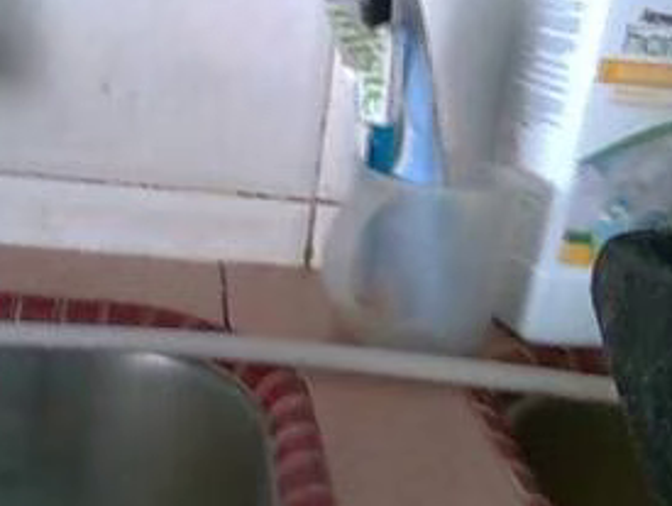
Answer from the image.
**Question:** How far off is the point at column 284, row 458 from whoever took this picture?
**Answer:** 35.0 cm

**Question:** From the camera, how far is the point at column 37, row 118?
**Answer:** 47.2 cm

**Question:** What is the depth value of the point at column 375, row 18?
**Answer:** 35.9 cm

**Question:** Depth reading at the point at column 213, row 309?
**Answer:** 44.9 cm

